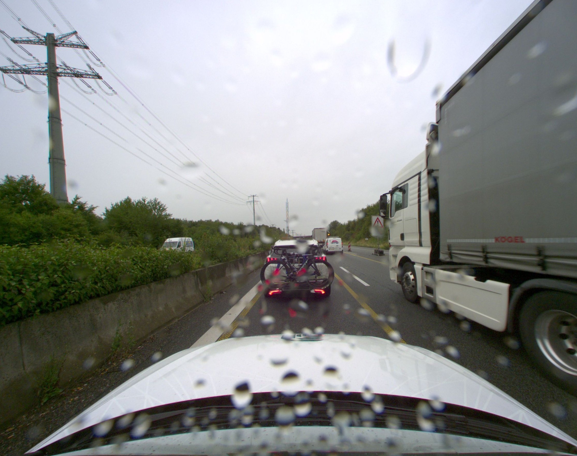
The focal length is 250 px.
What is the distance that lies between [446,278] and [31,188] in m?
43.7

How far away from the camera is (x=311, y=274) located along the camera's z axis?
579cm

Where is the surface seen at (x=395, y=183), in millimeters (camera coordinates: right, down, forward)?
(2928, -1203, 6773)

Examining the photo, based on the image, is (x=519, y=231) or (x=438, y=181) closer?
(x=519, y=231)

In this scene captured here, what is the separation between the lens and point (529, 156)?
2676mm

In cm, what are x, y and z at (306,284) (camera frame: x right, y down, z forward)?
(44, 136, 603)

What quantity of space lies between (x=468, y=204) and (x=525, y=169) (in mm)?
1016

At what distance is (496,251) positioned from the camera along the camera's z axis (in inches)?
122

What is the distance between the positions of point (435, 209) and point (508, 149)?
1.84 meters

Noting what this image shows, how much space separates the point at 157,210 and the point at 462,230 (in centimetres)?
4502

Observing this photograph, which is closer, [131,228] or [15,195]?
[15,195]

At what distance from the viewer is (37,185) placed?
32.1 m

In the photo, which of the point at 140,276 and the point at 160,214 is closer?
the point at 140,276

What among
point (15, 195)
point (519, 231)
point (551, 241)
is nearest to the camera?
point (551, 241)

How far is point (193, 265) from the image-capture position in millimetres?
6195

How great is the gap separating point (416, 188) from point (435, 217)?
41.4 inches

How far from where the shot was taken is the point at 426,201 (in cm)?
494

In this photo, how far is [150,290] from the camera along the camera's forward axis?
14.7 feet

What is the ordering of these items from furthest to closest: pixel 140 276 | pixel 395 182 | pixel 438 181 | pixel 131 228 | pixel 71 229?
pixel 131 228, pixel 71 229, pixel 395 182, pixel 438 181, pixel 140 276

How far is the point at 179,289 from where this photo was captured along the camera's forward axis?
214 inches

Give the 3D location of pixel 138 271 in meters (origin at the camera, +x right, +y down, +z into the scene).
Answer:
(-2.47, 0.72, 4.21)

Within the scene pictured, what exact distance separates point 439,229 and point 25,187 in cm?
4382

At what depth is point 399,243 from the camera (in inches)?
253
